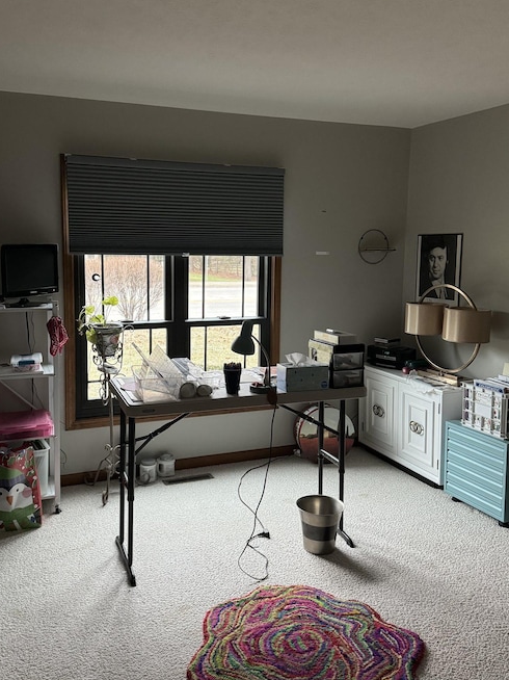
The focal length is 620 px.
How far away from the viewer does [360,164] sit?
512 cm

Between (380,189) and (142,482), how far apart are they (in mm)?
3038

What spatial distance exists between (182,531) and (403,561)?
130 centimetres

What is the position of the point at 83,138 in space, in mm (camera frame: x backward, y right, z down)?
(-4171, -1169, -1375)

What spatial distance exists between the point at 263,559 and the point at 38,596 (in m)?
1.18

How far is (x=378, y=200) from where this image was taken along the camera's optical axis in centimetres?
523

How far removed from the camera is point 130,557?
336 centimetres

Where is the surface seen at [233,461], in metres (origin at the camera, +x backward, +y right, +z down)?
(-5.00, -0.17, 0.96)

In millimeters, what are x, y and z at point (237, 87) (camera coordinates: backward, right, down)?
(-3909, -109, -1608)

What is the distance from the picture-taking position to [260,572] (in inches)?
133

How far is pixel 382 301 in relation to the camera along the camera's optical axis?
5.42 meters

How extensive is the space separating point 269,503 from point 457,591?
1374mm

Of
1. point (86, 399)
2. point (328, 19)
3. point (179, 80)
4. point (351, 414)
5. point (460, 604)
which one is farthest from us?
point (351, 414)

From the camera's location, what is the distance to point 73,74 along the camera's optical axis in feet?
11.7

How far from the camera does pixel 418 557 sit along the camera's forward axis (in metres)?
3.59

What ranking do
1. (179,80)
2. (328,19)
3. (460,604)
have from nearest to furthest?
(328,19) → (460,604) → (179,80)

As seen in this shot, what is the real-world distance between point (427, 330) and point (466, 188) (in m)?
1.13

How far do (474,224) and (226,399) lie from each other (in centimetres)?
255

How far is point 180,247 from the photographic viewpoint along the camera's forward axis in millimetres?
4533

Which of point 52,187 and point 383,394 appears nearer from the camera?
point 52,187

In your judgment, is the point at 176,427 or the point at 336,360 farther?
the point at 176,427

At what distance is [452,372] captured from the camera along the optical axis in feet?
15.4
